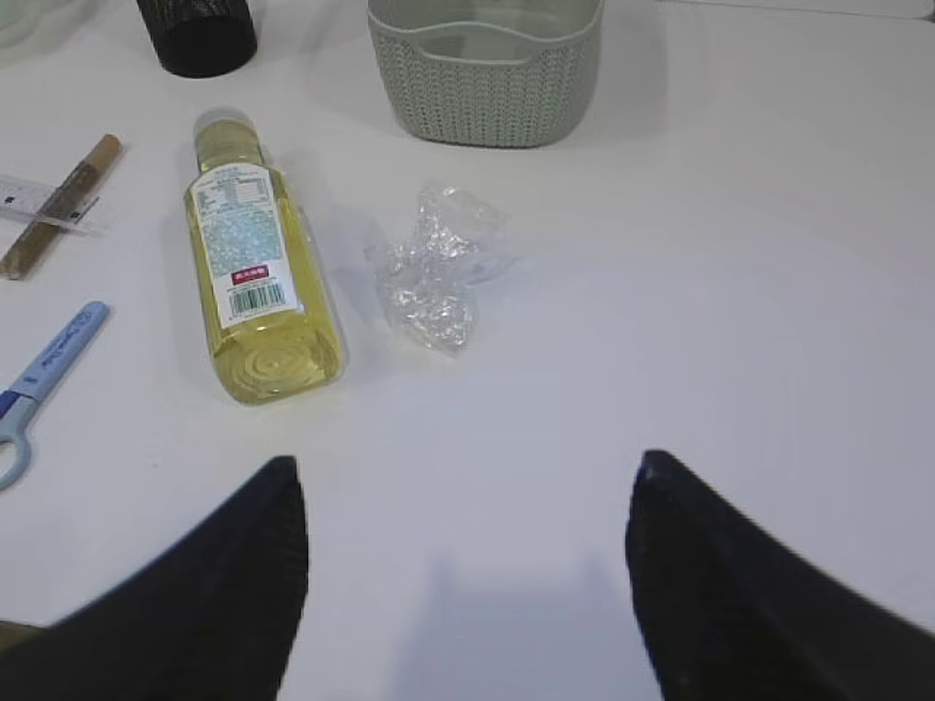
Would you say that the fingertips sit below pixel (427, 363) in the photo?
Yes
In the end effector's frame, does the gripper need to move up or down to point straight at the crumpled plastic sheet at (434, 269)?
down
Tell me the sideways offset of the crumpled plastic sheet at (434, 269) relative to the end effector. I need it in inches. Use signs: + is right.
-0.5
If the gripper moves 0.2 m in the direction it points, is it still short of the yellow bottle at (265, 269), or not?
Yes
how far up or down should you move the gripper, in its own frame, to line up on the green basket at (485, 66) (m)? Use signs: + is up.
+0.034
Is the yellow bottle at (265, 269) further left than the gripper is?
Yes
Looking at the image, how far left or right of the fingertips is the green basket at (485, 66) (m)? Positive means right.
+0.021
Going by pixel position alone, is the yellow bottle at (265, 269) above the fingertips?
Yes
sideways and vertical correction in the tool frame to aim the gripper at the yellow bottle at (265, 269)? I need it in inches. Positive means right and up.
[-3.8, -2.0]
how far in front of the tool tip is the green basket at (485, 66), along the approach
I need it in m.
0.370
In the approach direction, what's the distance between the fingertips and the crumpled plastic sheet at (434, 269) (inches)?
12.4
